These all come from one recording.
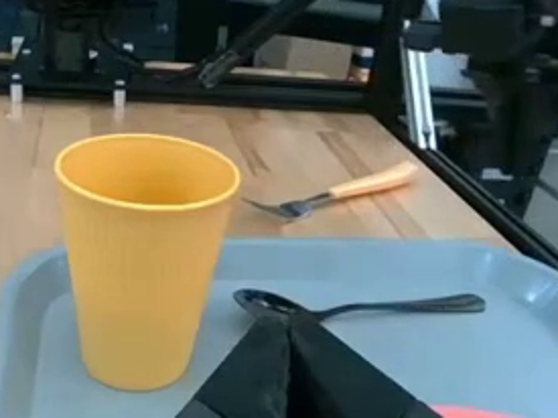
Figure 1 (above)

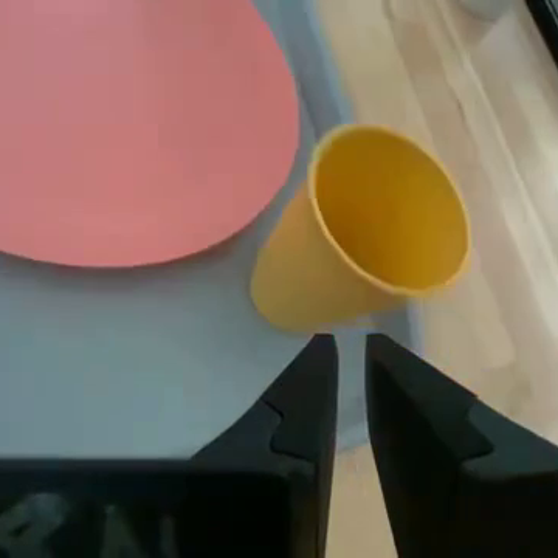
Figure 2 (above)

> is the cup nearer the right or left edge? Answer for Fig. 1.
left
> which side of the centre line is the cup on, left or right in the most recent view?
right
